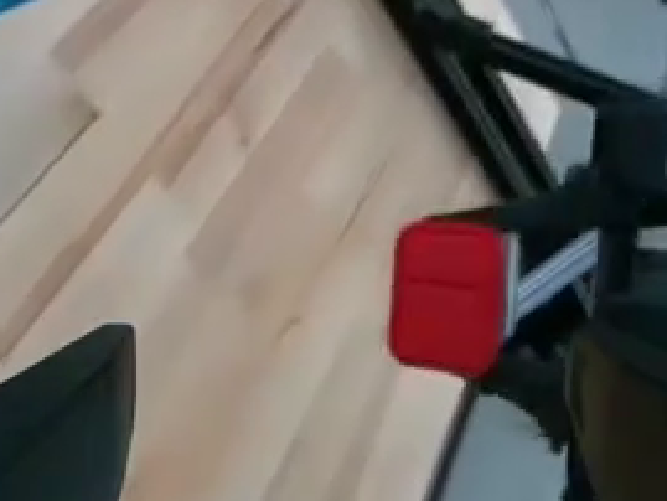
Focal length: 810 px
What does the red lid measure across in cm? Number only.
4.9

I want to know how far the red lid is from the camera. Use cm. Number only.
35.2

